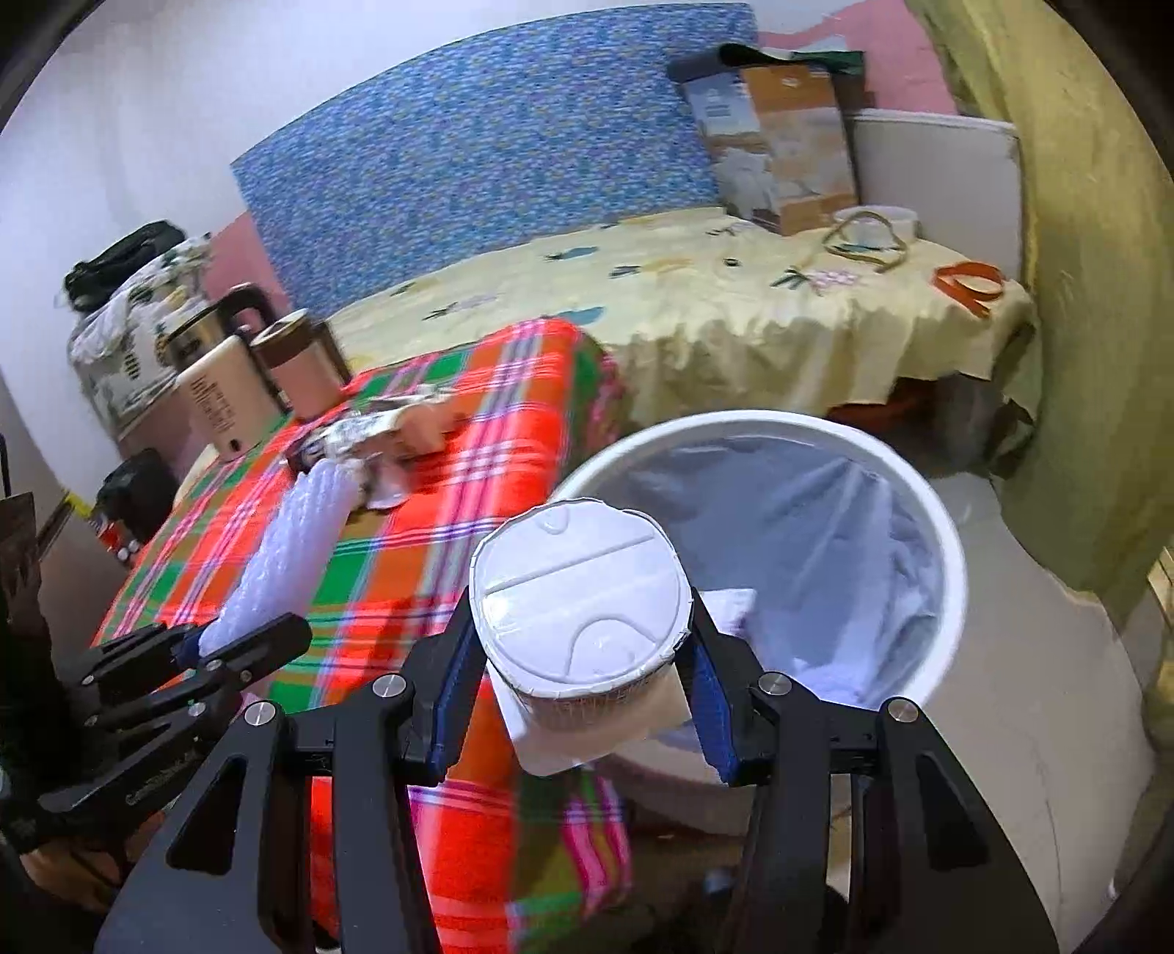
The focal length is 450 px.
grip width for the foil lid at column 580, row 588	0.05 m.
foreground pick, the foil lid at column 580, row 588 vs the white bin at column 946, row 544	The foil lid.
